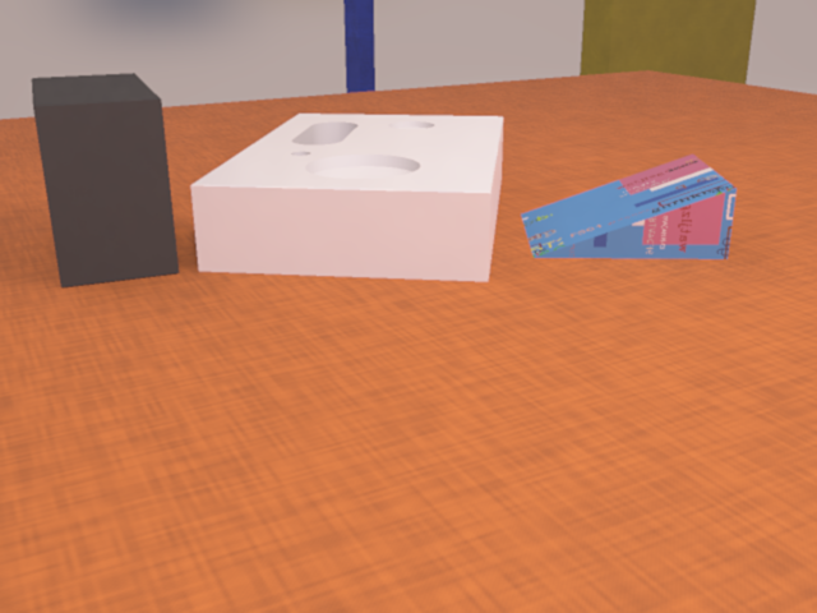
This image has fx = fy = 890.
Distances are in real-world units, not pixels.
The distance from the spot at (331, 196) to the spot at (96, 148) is 3.8 inches.
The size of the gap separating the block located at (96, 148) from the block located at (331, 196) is 0.3 inches.
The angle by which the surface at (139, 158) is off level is 90 deg.
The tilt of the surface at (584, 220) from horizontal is 20 deg.
